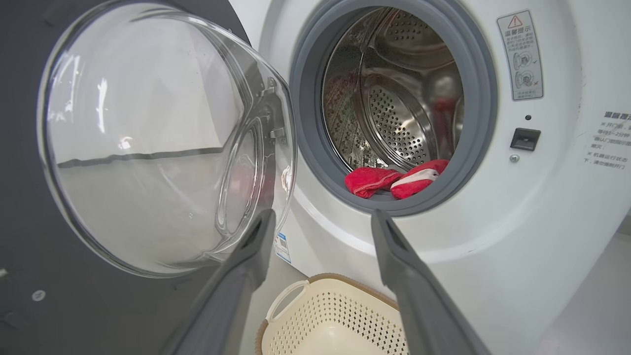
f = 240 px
Estimate the distance from the camera to point column 508, row 171. Answer in cm. Number only. -> 26
Farther one, point column 528, row 222 or point column 356, row 270? -> point column 356, row 270
Can you tell me whether point column 435, row 17 or point column 386, row 186 is closer to the camera? -> point column 435, row 17
Could you work out the distance between point column 386, row 186 and point column 528, row 222? Answer in cm. Number only. -> 23
Can you estimate how far point column 356, row 270 is from point column 435, row 17? Answer in cm. Number only. -> 43
What's the z-distance of point column 520, row 129 from the camera? Answer in cm. Number only. -> 24
Work out how far point column 562, row 258 is from the camera's viewpoint. Answer in cm. Number only. -> 24
